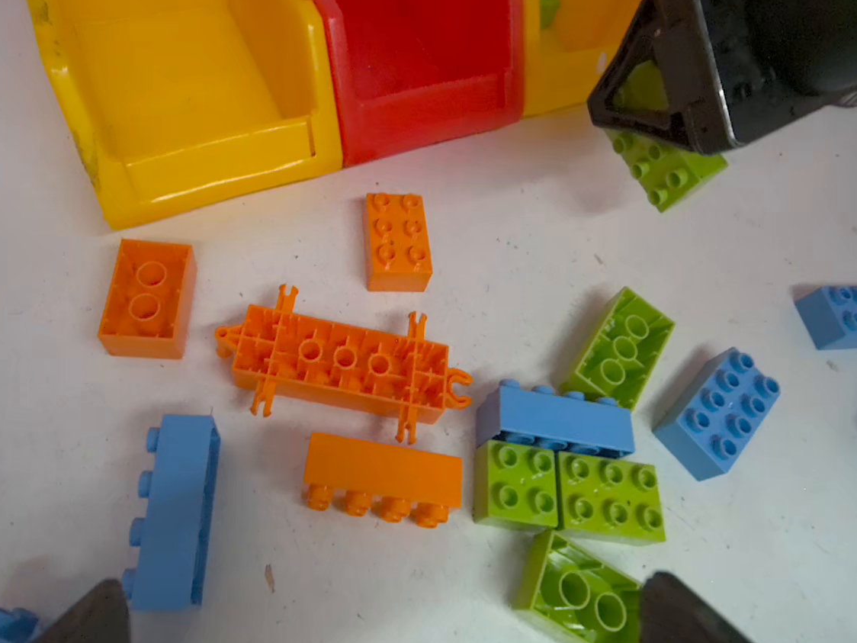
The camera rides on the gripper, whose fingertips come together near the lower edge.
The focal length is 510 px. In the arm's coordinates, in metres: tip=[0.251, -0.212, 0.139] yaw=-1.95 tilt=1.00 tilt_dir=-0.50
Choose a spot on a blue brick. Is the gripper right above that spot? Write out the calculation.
Blue brick: pixel (176, 504)
Going straight down, the gripper lands at: (313, 629)
Offset right in the picture: about -0.055 m
Offset up in the picture: about 0.037 m
Picture right, in the arm's axes = (cos(yaw), sin(yaw)) = (cos(-1.95), sin(-1.95)) = (-0.370, -0.929)
Picture up, in the arm's axes = (-sin(yaw), cos(yaw)) = (0.929, -0.370)
Move = offset right * picture right + offset up * picture up = -0.055 * (-0.370, -0.929) + 0.037 * (0.929, -0.370) = (0.055, 0.037) m
Target = tip + move = (0.251, -0.212) + (0.055, 0.037) = (0.306, -0.175) m
Distance to move = sqrt(0.055^2 + 0.037^2) = 0.066 m
Lined up (within 0.02 m)? 0.066 >= 0.02, so no
